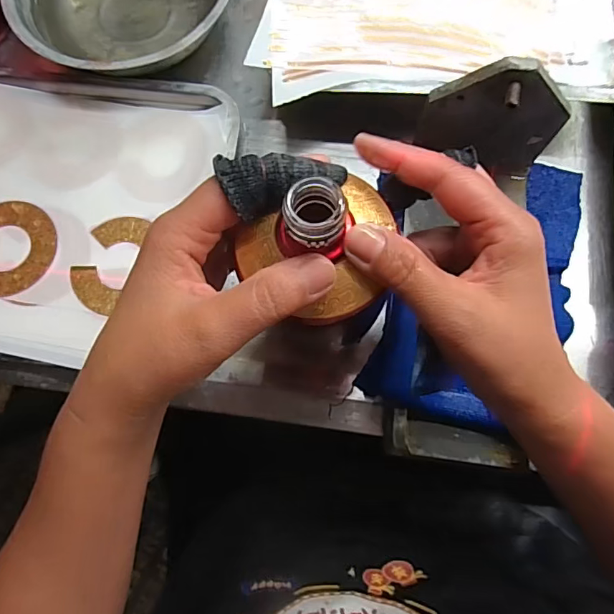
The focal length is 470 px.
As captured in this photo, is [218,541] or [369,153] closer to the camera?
[369,153]

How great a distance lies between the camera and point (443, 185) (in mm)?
208

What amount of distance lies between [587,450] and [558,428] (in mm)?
17

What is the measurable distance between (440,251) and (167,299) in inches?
5.27

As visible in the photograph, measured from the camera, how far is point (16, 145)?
0.42 meters

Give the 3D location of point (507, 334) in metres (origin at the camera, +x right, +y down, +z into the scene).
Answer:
(0.083, 0.010, 0.197)

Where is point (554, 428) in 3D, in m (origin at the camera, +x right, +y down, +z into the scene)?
(0.110, 0.053, 0.214)

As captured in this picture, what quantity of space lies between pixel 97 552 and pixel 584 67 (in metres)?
0.47

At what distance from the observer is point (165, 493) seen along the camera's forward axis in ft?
1.15

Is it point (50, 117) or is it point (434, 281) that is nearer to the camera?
point (434, 281)

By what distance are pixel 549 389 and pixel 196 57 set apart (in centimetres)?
41.5

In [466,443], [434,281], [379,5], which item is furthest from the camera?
[379,5]

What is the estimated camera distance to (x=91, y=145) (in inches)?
16.54

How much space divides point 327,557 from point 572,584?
0.16m

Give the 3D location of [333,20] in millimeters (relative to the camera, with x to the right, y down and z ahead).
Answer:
(23, -244, 386)

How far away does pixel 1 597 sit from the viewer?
0.797ft

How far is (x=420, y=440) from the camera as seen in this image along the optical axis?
1.141ft

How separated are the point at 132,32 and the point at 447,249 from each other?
15.43 inches

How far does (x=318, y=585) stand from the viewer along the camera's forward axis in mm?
305

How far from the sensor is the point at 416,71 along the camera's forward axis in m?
0.37

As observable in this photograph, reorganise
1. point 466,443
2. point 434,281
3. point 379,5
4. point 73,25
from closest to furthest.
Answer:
point 434,281 < point 466,443 < point 379,5 < point 73,25

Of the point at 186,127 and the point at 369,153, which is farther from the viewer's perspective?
the point at 186,127

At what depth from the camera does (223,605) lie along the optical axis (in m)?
0.29
